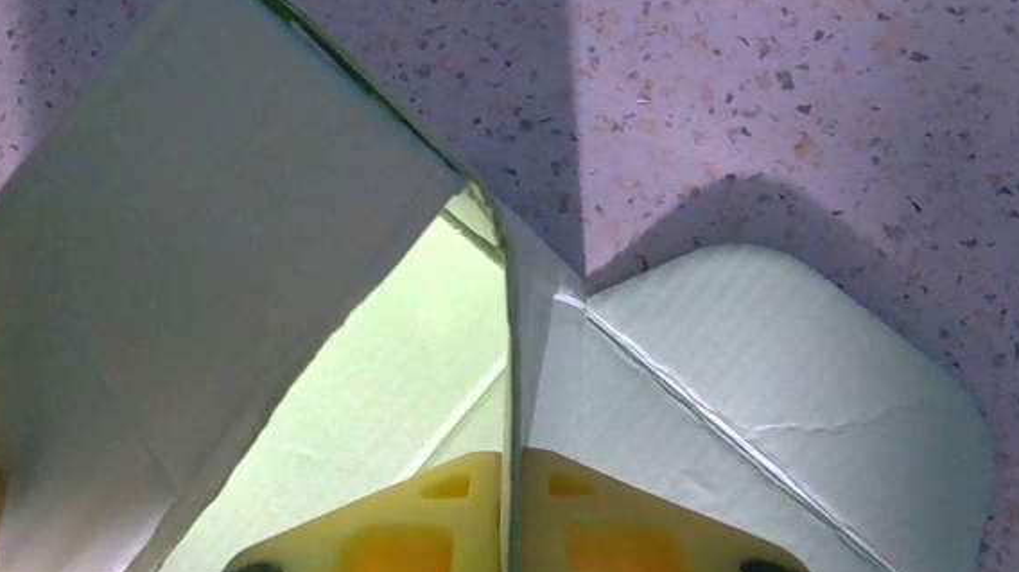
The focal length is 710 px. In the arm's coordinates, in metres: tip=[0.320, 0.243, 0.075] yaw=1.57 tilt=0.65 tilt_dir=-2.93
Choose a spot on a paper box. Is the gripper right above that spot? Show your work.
Paper box: at (144, 293)
Going straight down, the gripper lands at: (550, 438)
Gap right in the picture: about -0.027 m
Gap up in the picture: about 0.024 m
Picture right, in the arm's axes = (cos(yaw), sin(yaw)) = (cos(1.57), sin(1.57)) = (0.001, 1.000)
Picture up, in the arm's axes = (-sin(yaw), cos(yaw)) = (-1.000, 0.001)
Move = gap right * picture right + gap up * picture up = -0.027 * (0.001, 1.000) + 0.024 * (-1.000, 0.001) = (-0.024, -0.027) m
Goal = tip + move = (0.320, 0.243) + (-0.024, -0.027) = (0.296, 0.216) m
Length of the move = sqrt((-0.024)^2 + (-0.027)^2) = 0.036 m
Lined up (within 0.02 m)? 0.036 >= 0.02, so no
